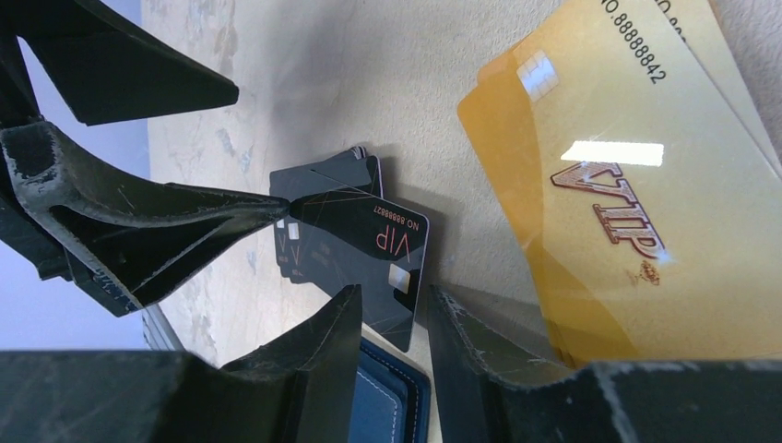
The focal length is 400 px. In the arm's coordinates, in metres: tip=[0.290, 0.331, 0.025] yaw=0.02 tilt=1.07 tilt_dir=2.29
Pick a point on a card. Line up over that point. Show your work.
Card: at (633, 177)
Spot straight below the gripper: (403, 295)
Gap right in the image ~ 0.078 m
Gap up in the image ~ 0.041 m
Image right, in the arm's axes = (cos(yaw), sin(yaw)) = (cos(0.02), sin(0.02)) = (1.000, 0.020)
Image up, in the arm's axes = (-sin(yaw), cos(yaw)) = (-0.020, 1.000)
Move = gap right * image right + gap up * image up = 0.078 * (1.000, 0.020) + 0.041 * (-0.020, 1.000) = (0.077, 0.043) m
Goal = tip + move = (0.290, 0.331) + (0.077, 0.043) = (0.367, 0.374) m
Length of the move = sqrt(0.077**2 + 0.043**2) = 0.088 m
Lined up before the move (within 0.02 m)? 0.088 >= 0.02, so no
